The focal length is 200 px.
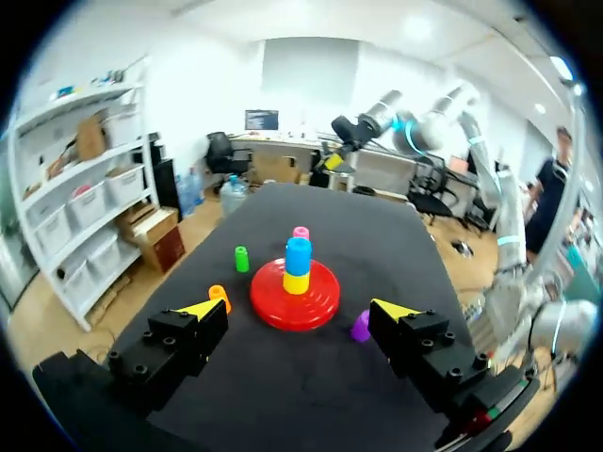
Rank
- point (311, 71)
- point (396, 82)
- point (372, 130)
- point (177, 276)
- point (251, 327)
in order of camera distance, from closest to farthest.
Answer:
point (251, 327)
point (177, 276)
point (372, 130)
point (396, 82)
point (311, 71)

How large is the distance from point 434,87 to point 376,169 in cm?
180.2

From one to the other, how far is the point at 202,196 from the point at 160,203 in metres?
0.80

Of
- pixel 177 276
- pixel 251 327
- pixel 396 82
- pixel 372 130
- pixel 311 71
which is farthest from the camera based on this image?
pixel 311 71

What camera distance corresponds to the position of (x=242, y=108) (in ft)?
9.40

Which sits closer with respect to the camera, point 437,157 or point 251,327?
point 251,327

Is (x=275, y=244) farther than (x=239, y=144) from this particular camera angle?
No

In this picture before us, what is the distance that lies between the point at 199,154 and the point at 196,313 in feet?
9.65

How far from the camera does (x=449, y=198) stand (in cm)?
270.9

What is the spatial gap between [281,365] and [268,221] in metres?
0.44

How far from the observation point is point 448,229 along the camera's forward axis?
243.7cm

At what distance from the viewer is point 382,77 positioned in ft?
7.26

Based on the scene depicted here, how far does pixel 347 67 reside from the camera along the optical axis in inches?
89.93

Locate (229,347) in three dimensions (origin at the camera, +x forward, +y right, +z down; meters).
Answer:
(0.263, -0.126, 0.190)

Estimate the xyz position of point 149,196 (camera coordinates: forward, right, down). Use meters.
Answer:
(1.356, -1.427, -0.303)

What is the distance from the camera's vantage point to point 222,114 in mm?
2484

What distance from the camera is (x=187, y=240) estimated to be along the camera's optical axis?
1727 mm

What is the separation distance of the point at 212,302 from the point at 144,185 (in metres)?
1.84

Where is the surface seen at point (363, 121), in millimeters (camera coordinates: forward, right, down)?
(488, 158, -310)

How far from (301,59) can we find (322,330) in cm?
358.5

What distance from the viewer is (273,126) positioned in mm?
2663

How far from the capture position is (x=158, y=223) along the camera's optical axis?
1189 millimetres

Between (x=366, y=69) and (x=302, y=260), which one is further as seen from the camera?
(x=366, y=69)
